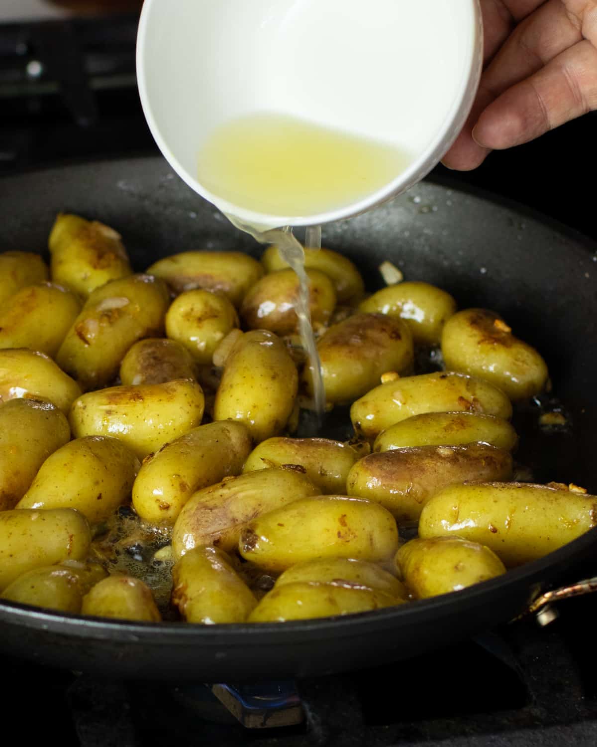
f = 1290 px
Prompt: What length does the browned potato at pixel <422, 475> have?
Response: About 5.9 cm.

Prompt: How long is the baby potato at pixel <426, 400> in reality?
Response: About 6.0 cm.

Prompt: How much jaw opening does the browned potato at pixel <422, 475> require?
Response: About 2.6 cm.

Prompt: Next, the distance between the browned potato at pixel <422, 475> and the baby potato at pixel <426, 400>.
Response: About 5.2 cm.

